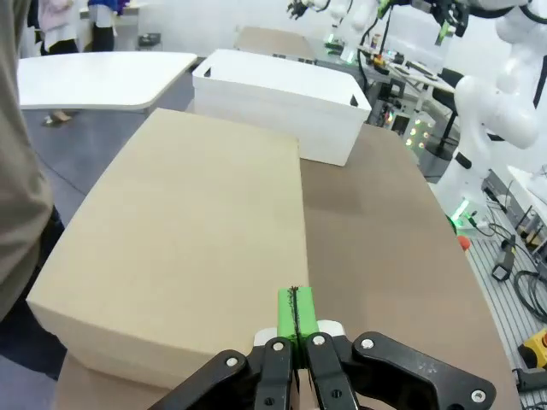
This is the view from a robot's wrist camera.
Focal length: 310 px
> How much distance separates the camera from the point at column 332, row 86 (centimetres)? Digits only.
75.1
> What is the true 3D distance from the point at column 284, row 41 to the point at column 31, row 214 (centimetres)? Digits only.
245.2
> Can you tell me which is farther away, the point at column 369, row 254 or the point at column 226, row 15?
point at column 226, row 15
> Give me the range from the camera to the point at column 314, row 357. (Unit: centimetres) Digits only.
8.9
> The point at column 261, row 360 — depth (centimetres)? Digits only.
9.5
> In three-dimensional space, how far apart are the point at column 226, row 15 and the point at column 314, row 357 (centimetres)? Digits only.
376.6
> Which of the point at column 284, row 41 and the point at column 31, row 214 is at the front, depth-wise?
point at column 31, row 214
